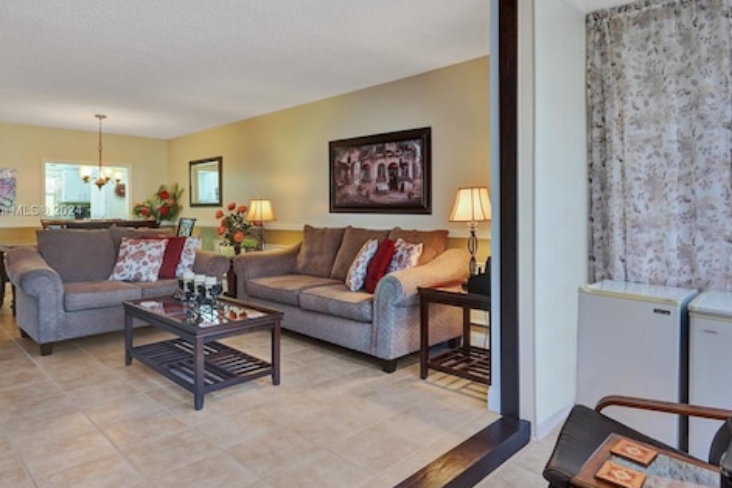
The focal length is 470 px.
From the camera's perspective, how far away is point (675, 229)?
8.69ft

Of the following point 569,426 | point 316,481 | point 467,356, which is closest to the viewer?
point 569,426

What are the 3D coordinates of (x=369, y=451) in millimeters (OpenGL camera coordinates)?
(19, -1004, -2391)

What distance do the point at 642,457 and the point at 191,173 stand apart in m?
7.45

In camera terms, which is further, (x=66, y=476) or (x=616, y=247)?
(x=616, y=247)

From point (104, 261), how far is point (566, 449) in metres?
4.53

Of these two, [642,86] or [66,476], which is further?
[642,86]

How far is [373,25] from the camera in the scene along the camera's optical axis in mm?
3157

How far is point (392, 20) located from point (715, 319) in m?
2.50

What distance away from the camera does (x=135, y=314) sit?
357cm

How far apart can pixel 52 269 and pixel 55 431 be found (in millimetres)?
1977

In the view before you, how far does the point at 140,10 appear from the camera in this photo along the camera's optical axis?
2972mm

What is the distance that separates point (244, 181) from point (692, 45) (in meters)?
5.34

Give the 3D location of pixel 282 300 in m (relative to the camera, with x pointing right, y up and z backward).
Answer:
(-0.73, -0.49, -4.25)

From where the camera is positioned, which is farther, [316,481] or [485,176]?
[485,176]

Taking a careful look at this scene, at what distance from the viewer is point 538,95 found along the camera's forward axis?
94.9 inches

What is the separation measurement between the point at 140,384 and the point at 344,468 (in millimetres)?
1750

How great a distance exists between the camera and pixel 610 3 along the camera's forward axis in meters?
2.72

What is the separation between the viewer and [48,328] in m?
3.87

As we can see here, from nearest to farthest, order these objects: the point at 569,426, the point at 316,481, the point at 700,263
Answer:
1. the point at 569,426
2. the point at 316,481
3. the point at 700,263

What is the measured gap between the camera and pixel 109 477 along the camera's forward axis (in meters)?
2.19

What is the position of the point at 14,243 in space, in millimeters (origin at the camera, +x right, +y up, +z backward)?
(-5000, 34, -6941)

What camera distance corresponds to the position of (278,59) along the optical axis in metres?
3.92
